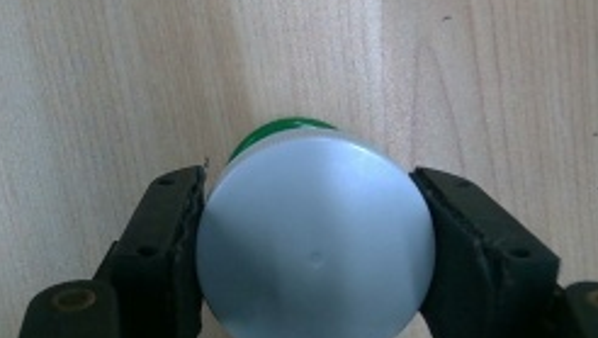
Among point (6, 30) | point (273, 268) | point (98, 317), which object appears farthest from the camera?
point (6, 30)

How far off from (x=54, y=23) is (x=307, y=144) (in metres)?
0.085

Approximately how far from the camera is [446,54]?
0.137m

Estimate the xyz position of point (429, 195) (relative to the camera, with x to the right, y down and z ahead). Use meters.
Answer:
(0.022, 0.005, 0.093)

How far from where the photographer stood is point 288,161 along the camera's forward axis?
0.083m

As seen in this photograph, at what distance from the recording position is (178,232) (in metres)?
0.079

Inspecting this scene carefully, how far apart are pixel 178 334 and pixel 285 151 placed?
0.031 meters

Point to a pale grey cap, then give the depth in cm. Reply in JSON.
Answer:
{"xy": [312, 273], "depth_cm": 8.5}

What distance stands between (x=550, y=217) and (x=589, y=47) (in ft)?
0.147

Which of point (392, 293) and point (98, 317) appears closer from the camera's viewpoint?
point (98, 317)

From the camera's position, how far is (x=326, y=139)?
0.083 meters

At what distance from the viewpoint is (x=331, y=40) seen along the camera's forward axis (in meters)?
0.135

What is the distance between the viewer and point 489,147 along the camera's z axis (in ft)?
0.464

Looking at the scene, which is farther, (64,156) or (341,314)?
(64,156)

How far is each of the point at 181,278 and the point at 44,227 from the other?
81 mm

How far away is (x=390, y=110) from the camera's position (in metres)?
0.138

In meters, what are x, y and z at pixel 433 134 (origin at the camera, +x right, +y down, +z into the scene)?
(0.035, -0.009, 0.140)

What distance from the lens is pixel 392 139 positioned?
140mm
